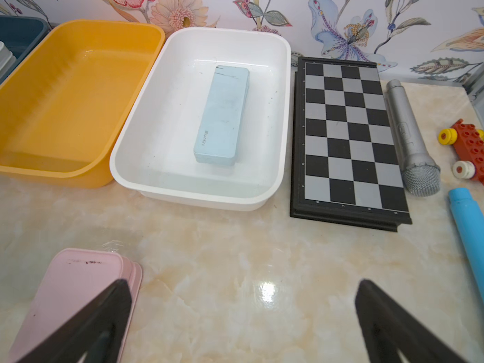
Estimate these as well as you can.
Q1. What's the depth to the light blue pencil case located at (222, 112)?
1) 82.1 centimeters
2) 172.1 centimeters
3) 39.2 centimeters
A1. 3

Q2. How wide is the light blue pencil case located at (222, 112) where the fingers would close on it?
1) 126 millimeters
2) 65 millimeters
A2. 2

